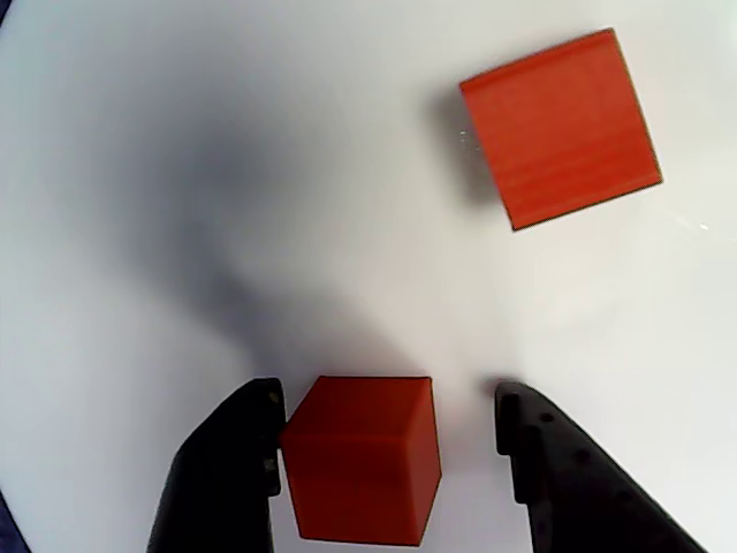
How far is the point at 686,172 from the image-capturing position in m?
0.086

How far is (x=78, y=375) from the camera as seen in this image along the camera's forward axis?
0.122 meters

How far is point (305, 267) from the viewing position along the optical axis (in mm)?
103

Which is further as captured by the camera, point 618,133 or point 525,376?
point 525,376

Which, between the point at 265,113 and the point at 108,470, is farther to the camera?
the point at 108,470

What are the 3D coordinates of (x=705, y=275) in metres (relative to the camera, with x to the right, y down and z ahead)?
(0.046, 0.001, 0.090)

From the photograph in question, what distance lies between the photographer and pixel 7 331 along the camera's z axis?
4.91 inches

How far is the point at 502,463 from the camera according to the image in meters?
0.107

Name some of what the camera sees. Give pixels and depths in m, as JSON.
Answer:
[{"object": "white plate", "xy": [346, 173], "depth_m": 0.097}]

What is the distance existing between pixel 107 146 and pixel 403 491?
8.1 centimetres

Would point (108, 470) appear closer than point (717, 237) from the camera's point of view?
No

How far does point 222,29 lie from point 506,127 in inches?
2.02

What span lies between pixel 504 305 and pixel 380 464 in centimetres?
3.1

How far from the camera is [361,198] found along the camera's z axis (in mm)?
97

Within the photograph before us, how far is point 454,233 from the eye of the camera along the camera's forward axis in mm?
96

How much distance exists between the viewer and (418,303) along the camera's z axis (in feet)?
0.330

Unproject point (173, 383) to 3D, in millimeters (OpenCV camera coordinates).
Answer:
(-48, 22, 116)
